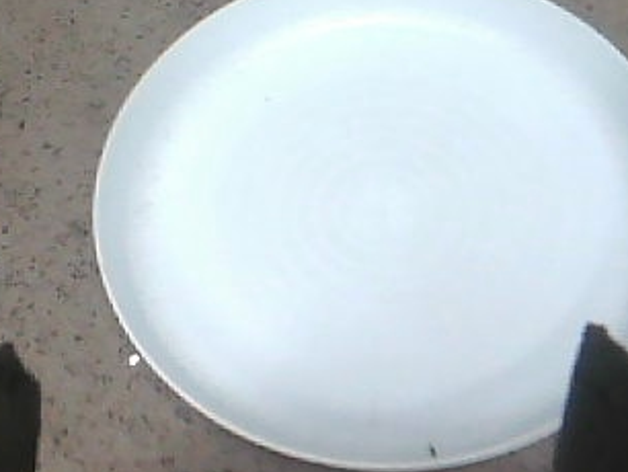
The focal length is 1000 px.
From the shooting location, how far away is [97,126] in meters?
0.35

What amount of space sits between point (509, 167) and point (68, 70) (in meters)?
0.16

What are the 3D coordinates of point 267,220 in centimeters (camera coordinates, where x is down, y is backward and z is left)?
(-0.5, -32.5, 1.5)

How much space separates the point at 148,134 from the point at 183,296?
2.30 inches

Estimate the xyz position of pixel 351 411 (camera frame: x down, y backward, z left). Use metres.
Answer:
(0.050, -0.291, -0.011)

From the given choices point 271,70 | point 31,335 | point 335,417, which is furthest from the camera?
point 271,70

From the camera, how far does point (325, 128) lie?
0.34 meters

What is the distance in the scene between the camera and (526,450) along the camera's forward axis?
11.41 inches

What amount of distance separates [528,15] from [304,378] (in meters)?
0.15

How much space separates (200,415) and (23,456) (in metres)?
0.19

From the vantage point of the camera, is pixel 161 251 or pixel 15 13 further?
pixel 15 13

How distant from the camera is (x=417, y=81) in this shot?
0.35 metres

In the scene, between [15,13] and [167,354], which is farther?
[15,13]

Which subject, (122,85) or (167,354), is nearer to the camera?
(167,354)

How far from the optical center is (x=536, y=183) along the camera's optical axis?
327mm

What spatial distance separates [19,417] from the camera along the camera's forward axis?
0.11 metres

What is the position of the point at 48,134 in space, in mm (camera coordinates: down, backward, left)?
(-36, -351, 93)

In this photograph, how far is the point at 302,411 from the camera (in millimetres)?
290

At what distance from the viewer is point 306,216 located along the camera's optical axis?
326 mm

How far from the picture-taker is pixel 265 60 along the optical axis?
35.3 cm

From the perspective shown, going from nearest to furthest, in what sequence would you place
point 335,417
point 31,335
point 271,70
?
1. point 335,417
2. point 31,335
3. point 271,70

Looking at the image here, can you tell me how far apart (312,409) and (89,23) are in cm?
17.6

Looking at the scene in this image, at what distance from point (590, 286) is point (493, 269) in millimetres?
29
